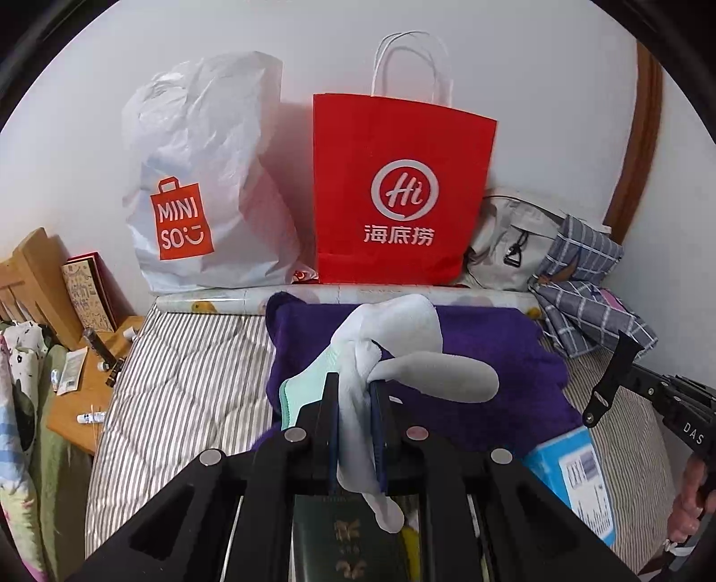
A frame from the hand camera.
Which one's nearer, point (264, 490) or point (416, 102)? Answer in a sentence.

Of point (416, 102) and point (264, 490), the one nearer the lens is point (264, 490).

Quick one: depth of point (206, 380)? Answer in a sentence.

The estimated depth of point (206, 380) from the camera is 28.9cm.

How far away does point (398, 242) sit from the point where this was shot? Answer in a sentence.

Point (398, 242) appears at a camera distance of 37.1cm.

